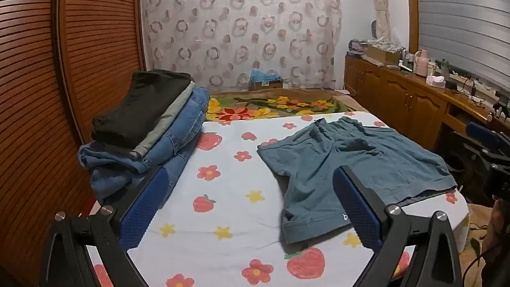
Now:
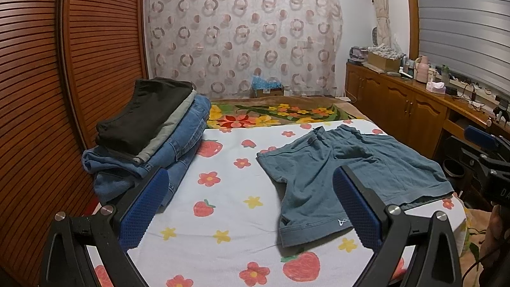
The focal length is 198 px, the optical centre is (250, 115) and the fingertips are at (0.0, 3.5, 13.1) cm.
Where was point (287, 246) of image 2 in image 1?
[291, 242]
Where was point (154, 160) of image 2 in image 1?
[151, 154]
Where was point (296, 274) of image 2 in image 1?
[300, 271]
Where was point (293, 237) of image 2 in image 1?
[297, 233]
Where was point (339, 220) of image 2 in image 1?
[343, 215]
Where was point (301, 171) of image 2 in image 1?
[304, 164]
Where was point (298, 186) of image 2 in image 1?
[301, 179]
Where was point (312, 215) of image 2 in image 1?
[316, 209]
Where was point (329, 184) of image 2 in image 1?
[330, 180]
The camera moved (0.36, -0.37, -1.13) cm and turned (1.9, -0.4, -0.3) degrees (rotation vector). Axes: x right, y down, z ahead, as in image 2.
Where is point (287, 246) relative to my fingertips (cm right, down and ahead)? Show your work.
Same point in image 1: (291, 242)
Lens distortion: too large to triangulate
Depth ≈ 20.7 cm
Right of the camera ≈ 4.8 cm
Down from the camera ≈ 16.6 cm
From the fingertips = (right, down, depth) - fingertips = (4.8, 16.6, 20.7) - (0.0, 3.5, 13.1) = (4.8, 13.1, 7.6) cm
Between the fingers? no
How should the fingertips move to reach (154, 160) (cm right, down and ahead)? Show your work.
Same point in image 1: (151, 154)
Lens distortion: too large to triangulate
Depth ≈ 29.1 cm
Right of the camera ≈ -15.7 cm
Down from the camera ≈ 7.3 cm
From the fingertips = (right, down, depth) - fingertips = (-15.7, 7.3, 29.1) - (0.0, 3.5, 13.1) = (-15.7, 3.8, 16.0) cm
Between the fingers? no
